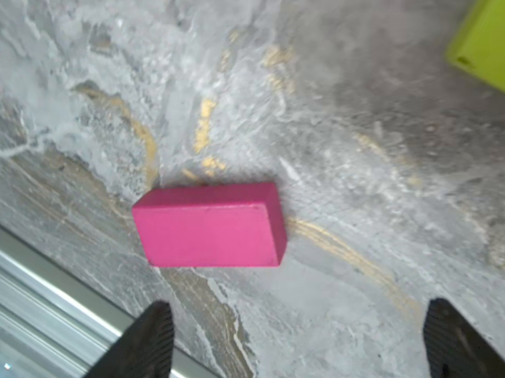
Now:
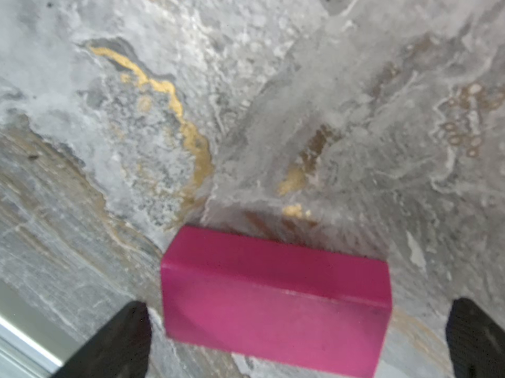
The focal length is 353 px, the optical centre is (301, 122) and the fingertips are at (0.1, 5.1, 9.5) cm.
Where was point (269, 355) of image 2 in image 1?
[210, 263]
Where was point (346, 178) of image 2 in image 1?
[229, 129]
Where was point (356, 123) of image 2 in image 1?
[221, 92]
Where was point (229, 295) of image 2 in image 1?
[173, 221]
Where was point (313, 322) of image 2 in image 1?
[225, 227]
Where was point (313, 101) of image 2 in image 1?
[193, 85]
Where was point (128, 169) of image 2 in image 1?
[112, 160]
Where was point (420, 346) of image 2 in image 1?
[325, 246]
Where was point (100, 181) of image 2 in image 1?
[99, 173]
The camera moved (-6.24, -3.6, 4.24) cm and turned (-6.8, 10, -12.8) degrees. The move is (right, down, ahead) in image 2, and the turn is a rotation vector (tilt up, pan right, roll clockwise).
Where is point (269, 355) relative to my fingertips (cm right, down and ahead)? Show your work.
In image 1: (210, 263)
Lens distortion: small
Without the rotation = (210, 263) rotated by (6.8, -10, 12.8) degrees = (120, 194)
Disparity in y = 194 - 355 = -161 px
Pixels from centre = 194 - 122 = 72 px
Depth = (focal length * move down - pixels from centre * move ahead) / disparity = (353 * (-3.6) - 72 * 4.24) / (-161) = (-1270.8 - 305.28) / (-161) = -1576.08 / (-161) = 9.8 cm
Right of the camera: about -0.9 cm
Down from the camera: about 6.1 cm
From the fingertips = (right, down, depth) - fingertips = (-0.9, 6.1, 9.8) - (0.1, 5.1, 9.5) = (-1.0, 1.0, 0.3) cm
Would the fingertips close on that exact spot? maybe
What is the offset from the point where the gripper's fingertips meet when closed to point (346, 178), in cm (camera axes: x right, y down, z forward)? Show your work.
In image 1: (229, 129)
Lens distortion: small
Without the rotation = (229, 129) rotated by (6.8, -10, 12.8) degrees = (166, 62)
Disparity in x = 166 - 346 = -180 px
Pixels from centre = 166 - 301 = -135 px
Depth = (focal length * move right - pixels from centre * move ahead) / disparity = (353 * (-6.24) - (-135) * 4.24) / (-180) = (-2202.72 - (-572.4)) / (-180) = -1630.32 / (-180) = 9.1 cm
Right of the camera = (x - centre x) * depth / focal length = (346 - 301) * 9.1 / 353 = 1.2 cm
Down from the camera = (y - centre y) * depth / focal length = (178 - 122) * 9.1 / 353 = 1.4 cm
From the fingertips = (right, down, depth) - fingertips = (1.2, 1.4, 9.1) - (0.1, 5.1, 9.5) = (1.1, -3.7, -0.4) cm
Would the fingertips close on that exact spot? no
